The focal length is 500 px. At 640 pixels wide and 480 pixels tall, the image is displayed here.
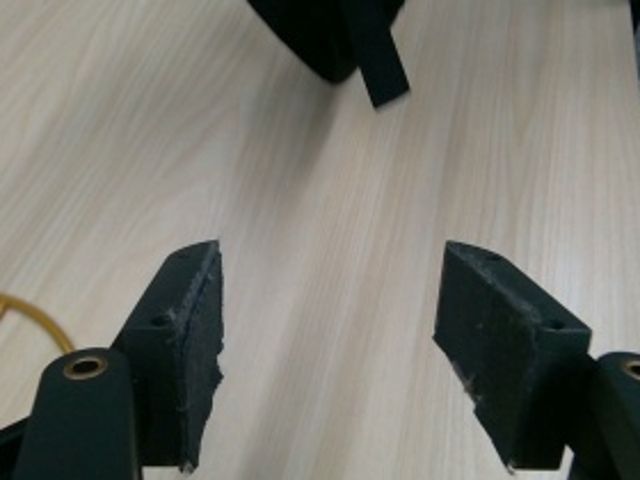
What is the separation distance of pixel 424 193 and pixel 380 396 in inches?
4.48

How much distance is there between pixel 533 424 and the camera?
7.9cm

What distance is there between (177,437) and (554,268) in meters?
0.219

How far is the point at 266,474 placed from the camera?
193mm

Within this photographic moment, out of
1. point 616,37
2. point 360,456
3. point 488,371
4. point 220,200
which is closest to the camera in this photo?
point 488,371

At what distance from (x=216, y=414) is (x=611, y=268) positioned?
0.647ft

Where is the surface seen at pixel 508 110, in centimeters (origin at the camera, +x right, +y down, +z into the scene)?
(11.3, -7.8, 30.7)

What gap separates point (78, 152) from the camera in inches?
11.41

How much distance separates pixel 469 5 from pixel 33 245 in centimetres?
33.2

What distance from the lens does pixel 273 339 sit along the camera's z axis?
22.5cm

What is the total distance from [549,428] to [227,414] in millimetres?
154

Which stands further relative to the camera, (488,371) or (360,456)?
(360,456)

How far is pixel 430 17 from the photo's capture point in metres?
0.361

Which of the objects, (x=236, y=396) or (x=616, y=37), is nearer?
(x=236, y=396)

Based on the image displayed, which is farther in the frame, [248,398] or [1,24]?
[1,24]

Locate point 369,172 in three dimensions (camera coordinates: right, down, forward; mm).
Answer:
(27, -37, 280)

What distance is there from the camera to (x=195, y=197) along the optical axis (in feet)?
0.885

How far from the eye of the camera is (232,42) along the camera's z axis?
0.347 metres

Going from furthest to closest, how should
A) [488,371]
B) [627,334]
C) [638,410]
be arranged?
[627,334] > [488,371] > [638,410]

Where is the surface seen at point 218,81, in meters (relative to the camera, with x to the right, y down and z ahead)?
(-0.067, -0.104, 0.323)

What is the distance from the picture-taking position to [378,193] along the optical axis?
27.2cm

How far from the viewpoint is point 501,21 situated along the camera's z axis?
35.6 cm

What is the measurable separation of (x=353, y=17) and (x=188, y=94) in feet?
0.523
